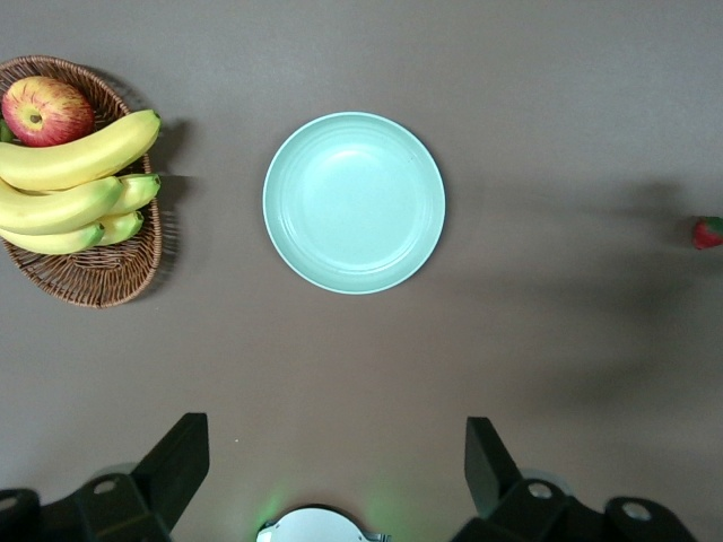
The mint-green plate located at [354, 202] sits 49.7 cm from the camera.
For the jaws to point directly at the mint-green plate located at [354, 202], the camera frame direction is up.
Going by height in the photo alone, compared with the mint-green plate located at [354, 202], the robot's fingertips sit lower.
